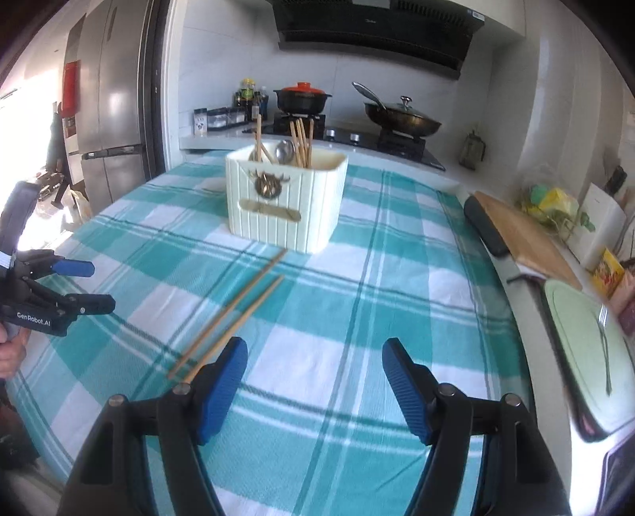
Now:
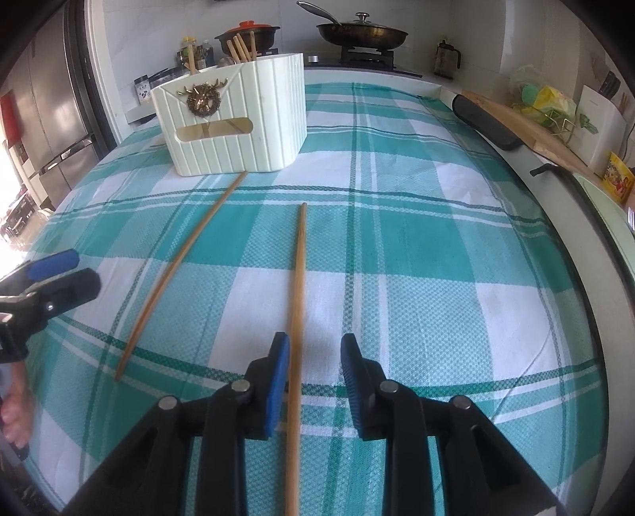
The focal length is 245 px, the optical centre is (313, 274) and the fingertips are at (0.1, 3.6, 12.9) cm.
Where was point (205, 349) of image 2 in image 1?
[245, 373]
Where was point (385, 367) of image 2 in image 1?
[357, 405]
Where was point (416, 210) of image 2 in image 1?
[403, 307]
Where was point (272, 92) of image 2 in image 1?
[320, 196]
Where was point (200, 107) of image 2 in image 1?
[265, 192]
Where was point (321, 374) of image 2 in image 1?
[318, 401]
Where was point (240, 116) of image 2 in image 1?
[293, 208]
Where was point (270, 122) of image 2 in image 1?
[314, 219]
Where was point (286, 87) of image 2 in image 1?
[332, 194]
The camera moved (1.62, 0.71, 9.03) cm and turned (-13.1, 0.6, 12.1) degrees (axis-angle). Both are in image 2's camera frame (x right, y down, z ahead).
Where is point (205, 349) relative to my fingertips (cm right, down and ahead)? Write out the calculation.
In image 1: (245, 373)
Lens distortion: too large to triangulate
Depth by eye ≈ 13.6 cm
Right of the camera ≈ -6.7 cm
Down from the camera ≈ 4.6 cm
From the fingertips = (right, down, depth) - fingertips = (-6.7, 4.6, 13.6) - (0.1, 3.6, 12.9) = (-6.8, 1.0, 0.7) cm
Between the fingers? no
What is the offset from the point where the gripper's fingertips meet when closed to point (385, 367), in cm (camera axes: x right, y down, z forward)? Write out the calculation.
In image 1: (357, 405)
Lens distortion: too large to triangulate
Depth by eye ≈ 12.7 cm
Right of the camera ≈ 4.1 cm
Down from the camera ≈ 5.3 cm
From the fingertips = (right, down, depth) - fingertips = (4.1, 5.3, 12.7) - (0.1, 3.6, 12.9) = (4.0, 1.7, -0.2) cm
Between the fingers? maybe
